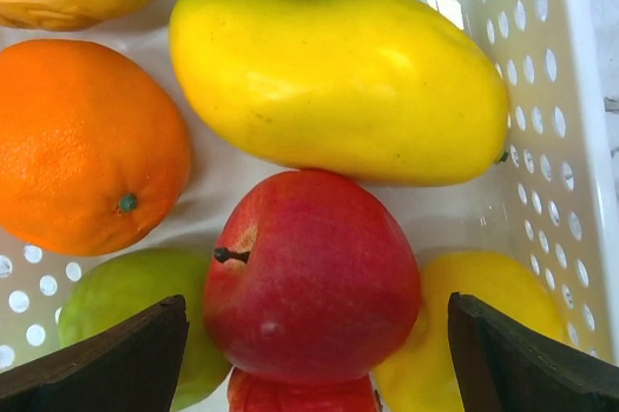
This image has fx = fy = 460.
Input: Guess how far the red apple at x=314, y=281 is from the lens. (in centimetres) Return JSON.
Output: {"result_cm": 13.8}
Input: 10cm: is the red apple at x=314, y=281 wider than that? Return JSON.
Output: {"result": false}
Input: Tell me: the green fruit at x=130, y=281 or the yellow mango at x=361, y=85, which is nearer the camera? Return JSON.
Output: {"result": "yellow mango"}
